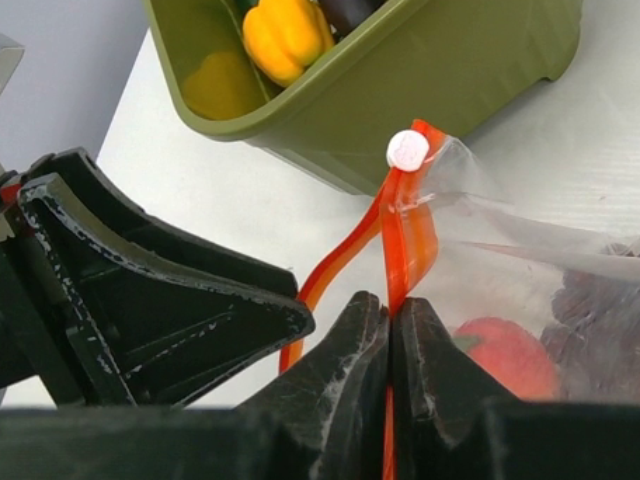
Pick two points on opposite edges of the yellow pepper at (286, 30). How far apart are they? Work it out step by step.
Physical size ≈ 6.9 cm
Endpoints: (254, 60), (315, 4)
Size in the image = √((315 - 254)² + (60 - 4)²) = 83 px
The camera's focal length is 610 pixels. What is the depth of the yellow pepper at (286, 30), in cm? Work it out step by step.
Depth = focal length × physical size / size in the image = 610 × 6.9 / 83 = 50.7 cm
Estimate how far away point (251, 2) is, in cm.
56.1
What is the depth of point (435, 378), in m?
0.094
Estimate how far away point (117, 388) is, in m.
0.222
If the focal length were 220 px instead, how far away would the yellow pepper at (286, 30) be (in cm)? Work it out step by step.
Depth = focal length × physical size / size in the image = 220 × 6.9 / 83 = 18.3 cm
